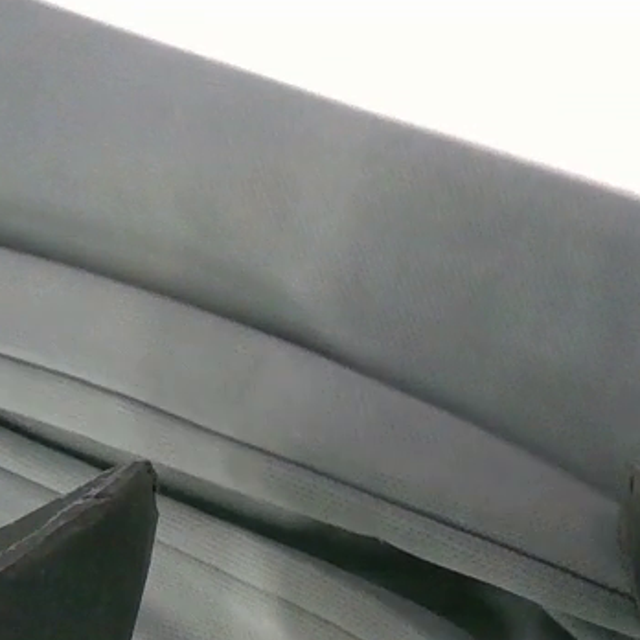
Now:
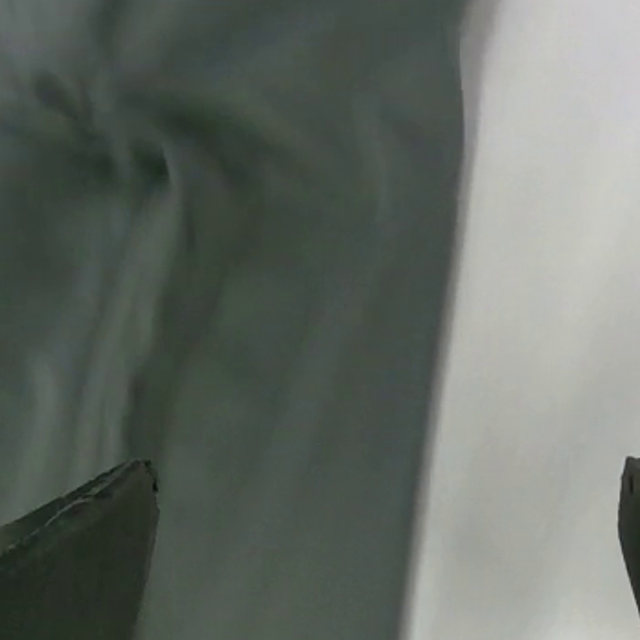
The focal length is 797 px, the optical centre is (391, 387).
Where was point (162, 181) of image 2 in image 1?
out of view
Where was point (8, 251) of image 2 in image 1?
out of view
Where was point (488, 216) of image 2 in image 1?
out of view
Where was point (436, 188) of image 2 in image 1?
out of view
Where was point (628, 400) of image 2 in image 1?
out of view
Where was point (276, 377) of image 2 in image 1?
out of view
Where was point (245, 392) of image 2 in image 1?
out of view
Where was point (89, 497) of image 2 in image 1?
on the gripper
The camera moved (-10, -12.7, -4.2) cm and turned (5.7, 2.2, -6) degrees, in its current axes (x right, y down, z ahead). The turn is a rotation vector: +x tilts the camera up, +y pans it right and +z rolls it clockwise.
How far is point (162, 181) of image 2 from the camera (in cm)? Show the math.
Match in image 1: out of view, so can't triangulate
Depth by eye ≈ 28.7 cm
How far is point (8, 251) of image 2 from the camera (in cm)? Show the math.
Match in image 1: out of view, so can't triangulate
Depth by eye ≈ 29.3 cm
